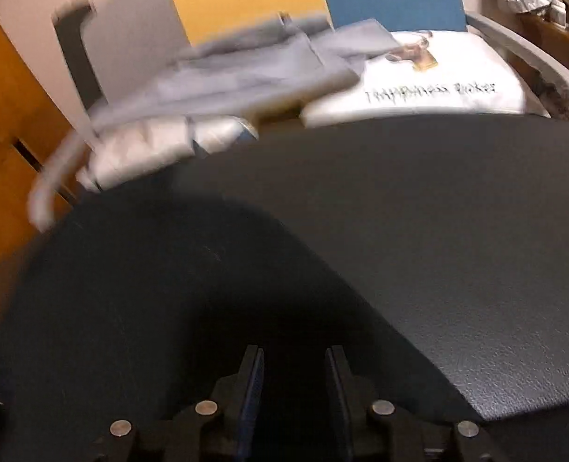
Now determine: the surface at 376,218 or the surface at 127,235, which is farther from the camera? The surface at 127,235
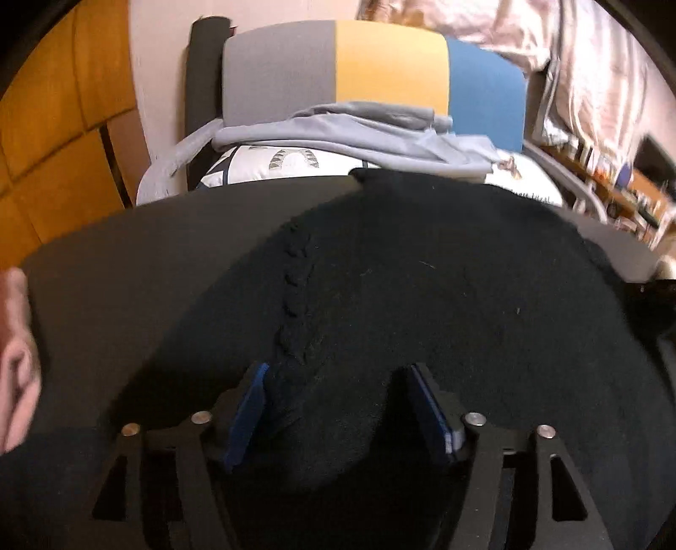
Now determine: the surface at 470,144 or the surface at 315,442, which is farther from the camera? The surface at 470,144
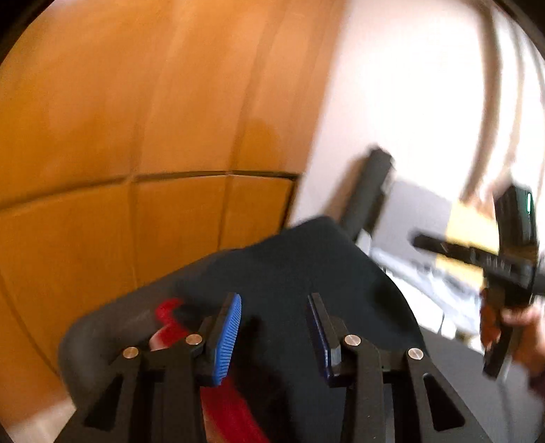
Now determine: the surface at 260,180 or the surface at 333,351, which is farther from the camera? The surface at 260,180
